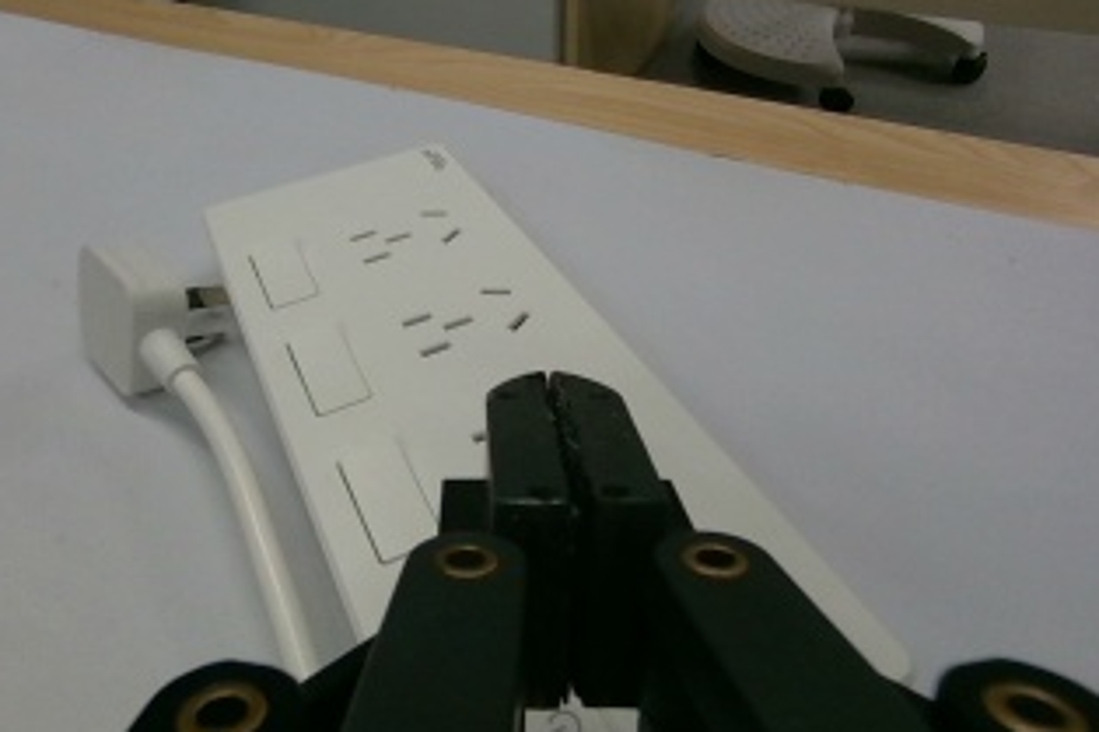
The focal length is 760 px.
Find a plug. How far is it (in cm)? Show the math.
Position in the image: (134, 299)
Edge pixels: (82, 320), (218, 320)
Size in the image = 218 - 82 = 136 px
True size: about 3.8 cm
Depth = focal length * true size / size in the image = 760 * 3.8 / 136 = 21.2 cm
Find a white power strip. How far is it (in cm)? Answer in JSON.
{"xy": [404, 299], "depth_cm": 20.5}
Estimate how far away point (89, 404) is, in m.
0.219
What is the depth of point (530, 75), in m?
0.398
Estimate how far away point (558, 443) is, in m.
0.089
